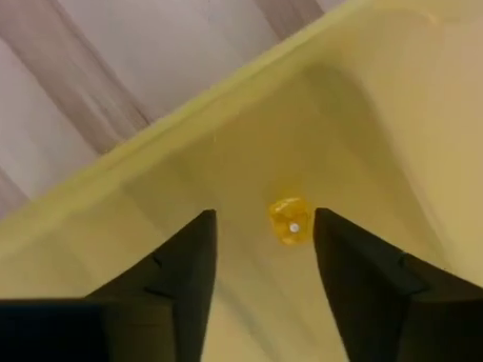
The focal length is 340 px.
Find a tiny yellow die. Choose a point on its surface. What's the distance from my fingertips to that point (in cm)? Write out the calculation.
Where the fingertips would meet: pixel (274, 228), depth ≈ 10.9 cm
Tiny yellow die: pixel (289, 220), depth ≈ 13.8 cm
Forward = object depth − fingertip depth = 13.8 − 10.9 = 2.9 cm
Right of the fingertips ≈ 0.9 cm
Down from the fingertips ≈ 0.2 cm
Distance = √(forward² + right² + down²) = √(2.9² + 0.9² + 0.2²) = 3.0 cm
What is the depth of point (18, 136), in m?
0.13
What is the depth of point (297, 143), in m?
0.13
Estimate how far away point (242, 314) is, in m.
0.14
